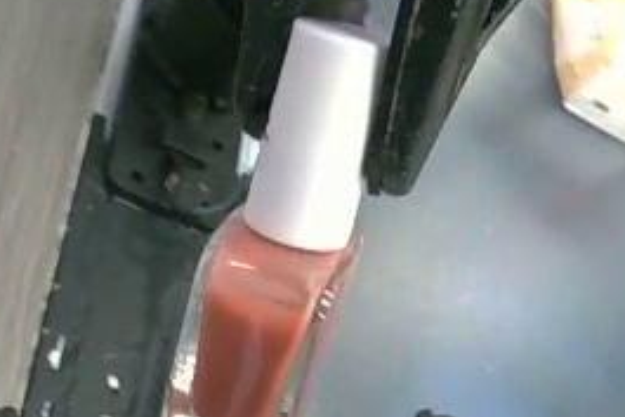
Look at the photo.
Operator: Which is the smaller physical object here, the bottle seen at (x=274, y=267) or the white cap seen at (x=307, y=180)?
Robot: The white cap
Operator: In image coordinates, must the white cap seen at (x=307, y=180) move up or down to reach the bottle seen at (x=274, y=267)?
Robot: Down
